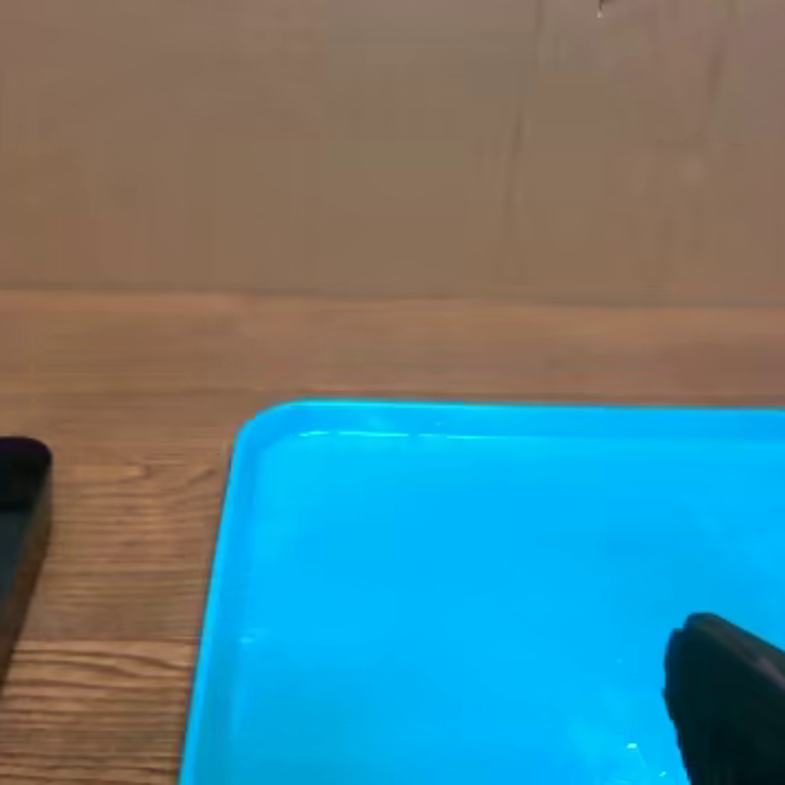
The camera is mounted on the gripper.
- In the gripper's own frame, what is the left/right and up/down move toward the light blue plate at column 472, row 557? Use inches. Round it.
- right: 3 inches, then down: 6 inches
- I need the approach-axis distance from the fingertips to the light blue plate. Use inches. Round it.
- 8 inches
